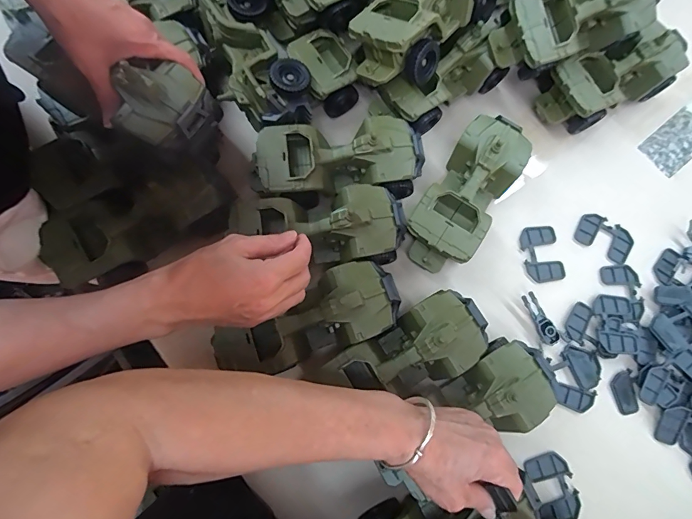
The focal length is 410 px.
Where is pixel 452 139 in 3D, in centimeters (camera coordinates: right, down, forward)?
(13.9, -15.6, 52.5)

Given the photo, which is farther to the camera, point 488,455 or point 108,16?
point 108,16

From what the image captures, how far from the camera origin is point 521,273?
1.582ft

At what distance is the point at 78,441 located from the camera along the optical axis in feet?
0.641

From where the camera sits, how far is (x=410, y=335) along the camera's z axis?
0.424 m

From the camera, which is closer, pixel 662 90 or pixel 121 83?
pixel 121 83

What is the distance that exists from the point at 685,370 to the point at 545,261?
0.627 feet

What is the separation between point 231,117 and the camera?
0.516 metres

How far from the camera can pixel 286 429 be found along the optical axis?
0.878 feet

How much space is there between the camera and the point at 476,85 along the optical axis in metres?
0.503

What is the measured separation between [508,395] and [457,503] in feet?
0.347

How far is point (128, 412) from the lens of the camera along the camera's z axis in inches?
8.75

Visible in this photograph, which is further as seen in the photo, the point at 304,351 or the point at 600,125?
the point at 600,125

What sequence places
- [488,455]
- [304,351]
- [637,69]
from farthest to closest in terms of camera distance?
[637,69]
[304,351]
[488,455]

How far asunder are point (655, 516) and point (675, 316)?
218 mm

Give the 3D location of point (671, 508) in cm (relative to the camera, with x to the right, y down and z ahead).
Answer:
(35.1, 26.9, 42.1)

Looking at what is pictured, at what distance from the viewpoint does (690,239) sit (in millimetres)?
483

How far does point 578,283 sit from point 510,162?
170 mm

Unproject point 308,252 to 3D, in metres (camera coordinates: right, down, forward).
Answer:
(-0.032, -0.006, 0.362)

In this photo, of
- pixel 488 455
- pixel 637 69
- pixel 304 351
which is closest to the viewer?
pixel 488 455

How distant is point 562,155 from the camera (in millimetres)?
525

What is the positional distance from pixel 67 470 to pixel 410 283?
368mm

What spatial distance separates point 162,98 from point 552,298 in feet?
1.509
